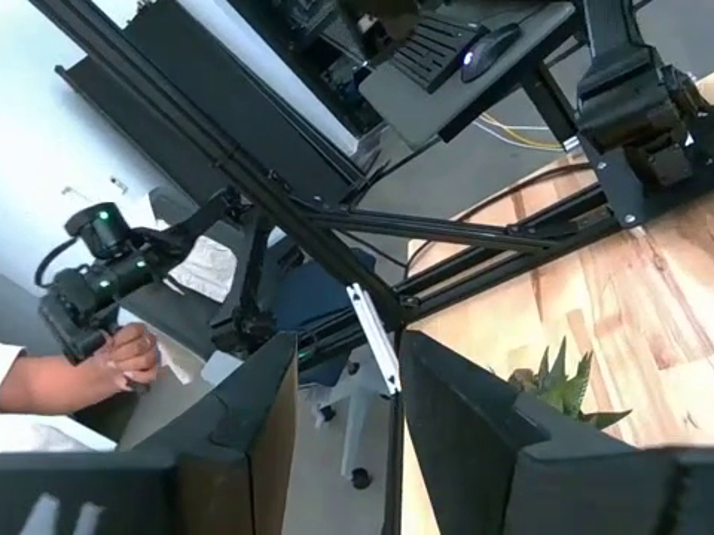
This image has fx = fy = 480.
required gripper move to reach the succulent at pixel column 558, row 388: 7 inches right, then 6 inches down, then 8 inches forward
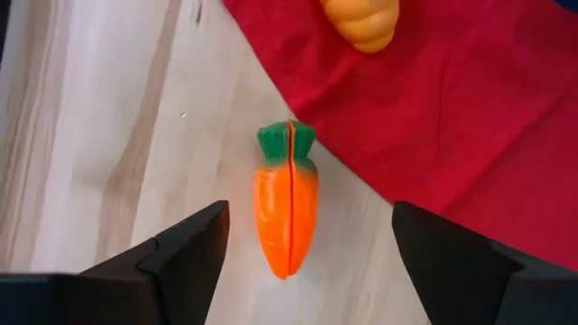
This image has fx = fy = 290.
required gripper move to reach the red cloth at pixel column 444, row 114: 4 inches right, then 1 inch up, then 4 inches forward
